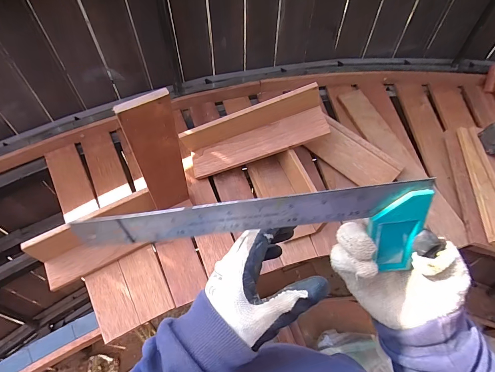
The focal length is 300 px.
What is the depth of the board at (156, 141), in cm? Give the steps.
Endpoints: (139, 96), (180, 203)
Actual size ≈ 17.0 cm
Size in the image = √((180 − 139)² + (203 − 96)²) = 115 px
Distance = focal length × actual size ÷ size in the image = 300 × 17.0 ÷ 115 = 44.3 cm
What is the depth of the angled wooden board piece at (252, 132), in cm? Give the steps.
Endpoints: (192, 162), (323, 113)
Actual size ≈ 26.7 cm
Size in the image = √((323 − 192)² + (162 − 113)²) = 140 px
Distance = focal length × actual size ÷ size in the image = 300 × 26.7 ÷ 140 = 57.2 cm
